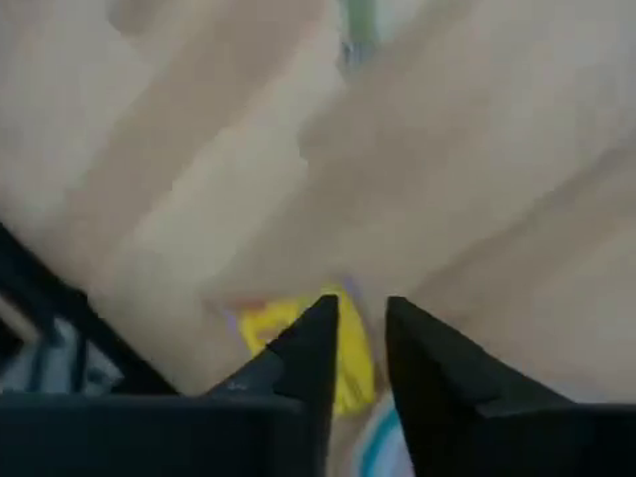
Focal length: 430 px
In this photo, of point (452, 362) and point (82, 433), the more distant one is point (452, 362).
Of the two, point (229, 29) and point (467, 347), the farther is point (229, 29).
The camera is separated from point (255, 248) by 9.4 inches.
